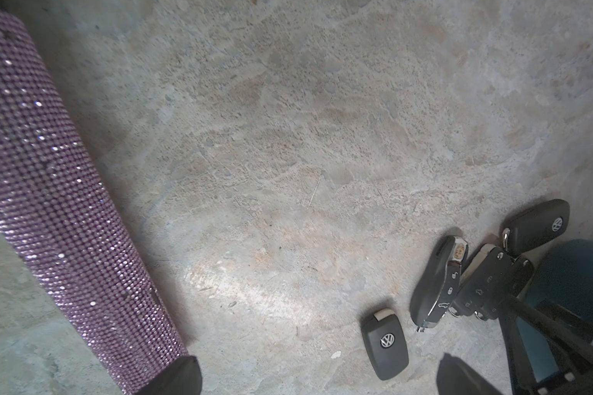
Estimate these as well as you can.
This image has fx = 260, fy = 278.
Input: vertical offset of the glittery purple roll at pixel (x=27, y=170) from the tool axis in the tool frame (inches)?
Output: 2.3 in up
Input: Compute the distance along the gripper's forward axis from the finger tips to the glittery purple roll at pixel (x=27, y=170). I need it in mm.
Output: about 35 mm
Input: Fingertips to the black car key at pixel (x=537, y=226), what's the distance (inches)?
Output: about 9.2 in
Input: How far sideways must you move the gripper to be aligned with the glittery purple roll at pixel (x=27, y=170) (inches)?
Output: 4.5 in left
